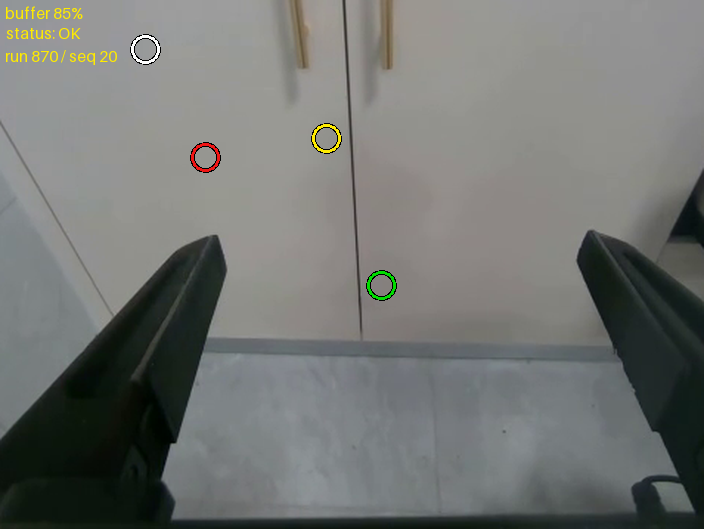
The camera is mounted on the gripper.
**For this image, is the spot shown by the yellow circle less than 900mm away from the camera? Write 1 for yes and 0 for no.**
1

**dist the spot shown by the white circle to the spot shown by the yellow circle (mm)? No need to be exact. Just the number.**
209

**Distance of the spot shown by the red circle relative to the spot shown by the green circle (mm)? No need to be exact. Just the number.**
300

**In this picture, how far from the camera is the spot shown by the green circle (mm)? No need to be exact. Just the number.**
702

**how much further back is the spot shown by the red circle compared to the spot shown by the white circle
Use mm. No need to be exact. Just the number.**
81

